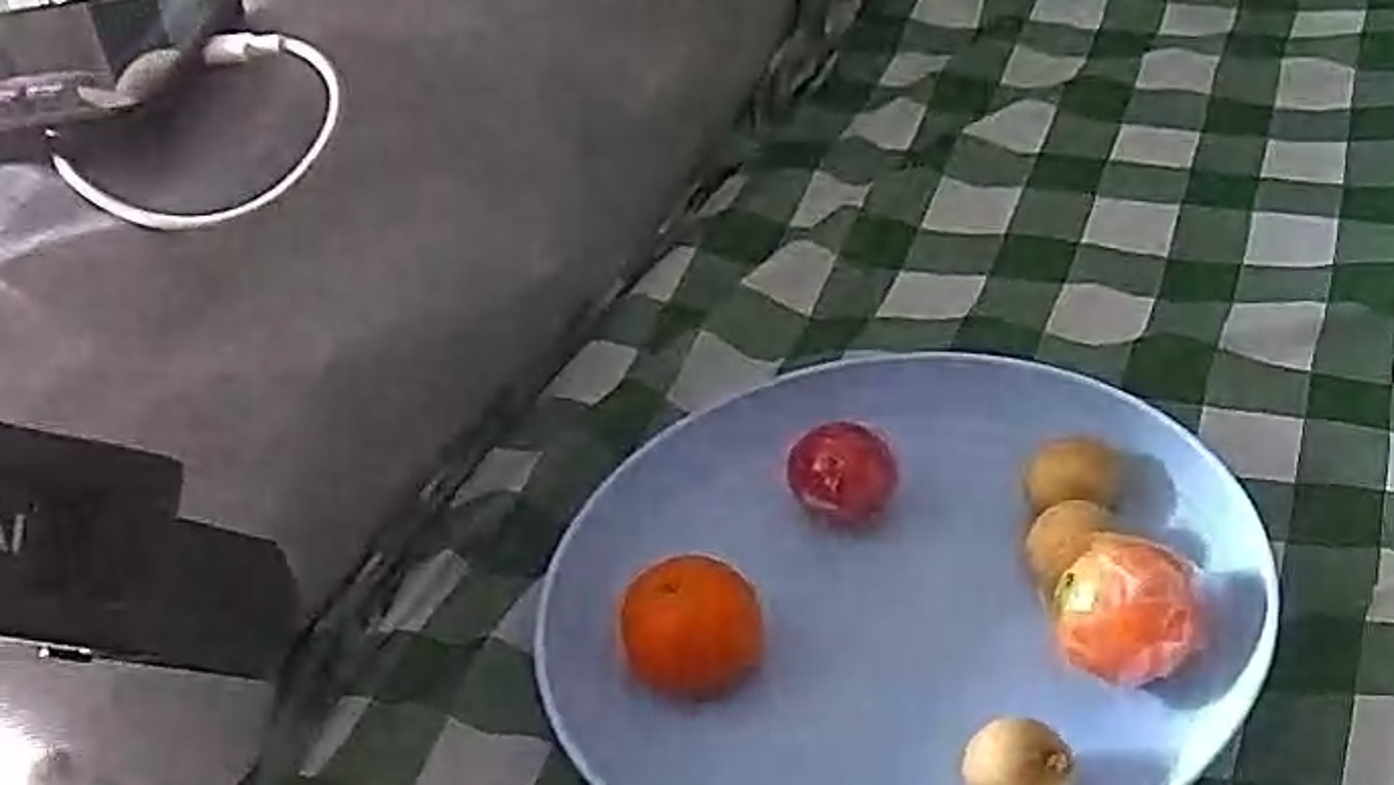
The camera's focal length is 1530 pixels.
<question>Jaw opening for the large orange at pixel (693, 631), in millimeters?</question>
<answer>About 37 mm</answer>
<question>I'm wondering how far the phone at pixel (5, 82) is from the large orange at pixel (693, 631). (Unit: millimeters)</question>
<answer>About 255 mm</answer>
